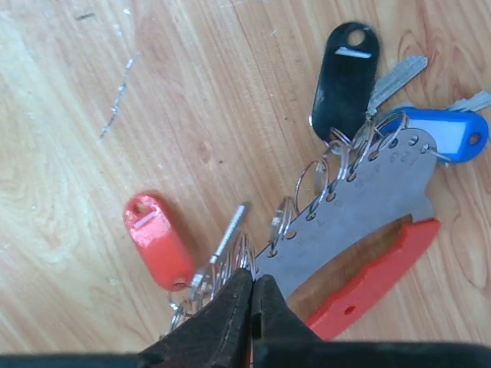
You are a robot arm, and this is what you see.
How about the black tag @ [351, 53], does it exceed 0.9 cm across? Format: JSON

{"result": true}

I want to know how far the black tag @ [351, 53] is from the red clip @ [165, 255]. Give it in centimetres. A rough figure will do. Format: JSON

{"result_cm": 12}

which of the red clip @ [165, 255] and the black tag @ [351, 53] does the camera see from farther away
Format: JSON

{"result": "red clip"}

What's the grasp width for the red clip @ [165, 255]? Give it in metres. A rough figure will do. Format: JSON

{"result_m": 0.02}

